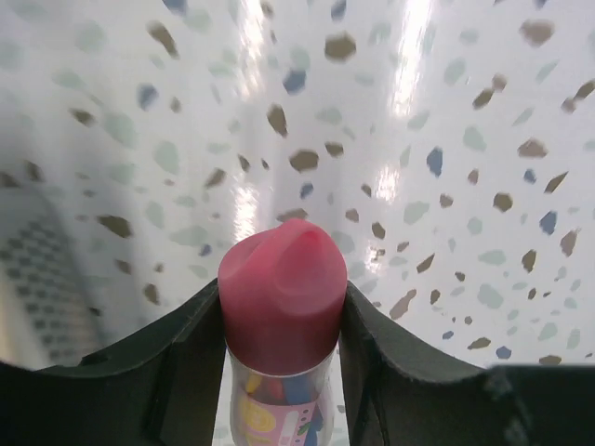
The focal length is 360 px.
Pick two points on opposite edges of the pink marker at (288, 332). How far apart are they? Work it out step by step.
Real size ≈ 3.6 cm
Edges: (225, 332), (337, 332)
Size in the image = 337 - 225 = 112 px
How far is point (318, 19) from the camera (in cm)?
20.9
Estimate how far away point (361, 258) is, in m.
0.270
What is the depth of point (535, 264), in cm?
27.9
